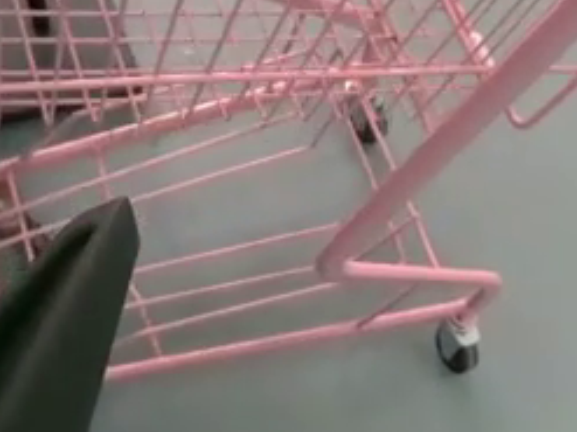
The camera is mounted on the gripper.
Guess how far point (188,255) is from the lens. Report lengths in cm. Format: JSON

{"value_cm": 102.9}

Which is closer: point (171,281), point (559,164)? Format: JSON

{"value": "point (171,281)"}

How far off is point (176,384) from whoever took this picture, in cm? Format: JSON

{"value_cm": 97.2}

Is point (531,57) less than 26 centimetres from the camera? Format: JSON

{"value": false}

Range to point (342,353), in cm? Format: JSON

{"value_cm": 101.9}

